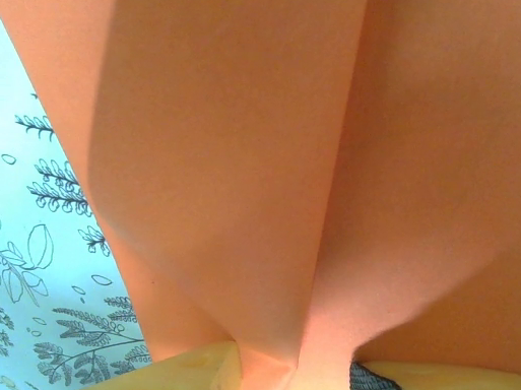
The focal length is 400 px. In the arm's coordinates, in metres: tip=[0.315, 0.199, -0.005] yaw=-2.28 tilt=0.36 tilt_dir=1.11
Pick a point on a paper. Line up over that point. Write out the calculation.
Paper: at (337, 115)
Where the gripper would land: (314, 356)
Offset right in the picture ≈ 0.006 m
Offset up in the picture ≈ 0.059 m
Picture right, in the arm's axes = (cos(yaw), sin(yaw)) = (cos(-2.28), sin(-2.28)) = (-0.651, -0.759)
Picture up, in the arm's axes = (-sin(yaw), cos(yaw)) = (0.759, -0.651)
Move = offset right × picture right + offset up × picture up = 0.006 × (-0.651, -0.759) + 0.059 × (0.759, -0.651) = (0.041, -0.043) m
New position = tip + move = (0.315, 0.199) + (0.041, -0.043) = (0.356, 0.156) m
Length of the move = √(0.041² + (-0.043)²) = 0.059 m
Already lined up (within 0.02 m)? 0.059 ≥ 0.02, so no
